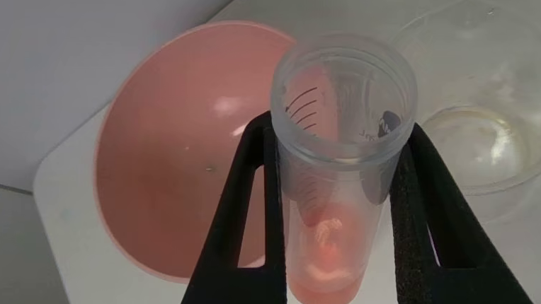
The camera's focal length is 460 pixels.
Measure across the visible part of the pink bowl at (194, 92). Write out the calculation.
Physical span ≈ 14.3 cm
Opposite edges: (122, 251), (229, 21)
Apparent span = √((229 - 122)² + (251 - 21)²) = 254 px
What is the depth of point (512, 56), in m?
0.283
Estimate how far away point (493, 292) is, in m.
0.072
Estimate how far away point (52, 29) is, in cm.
30.1
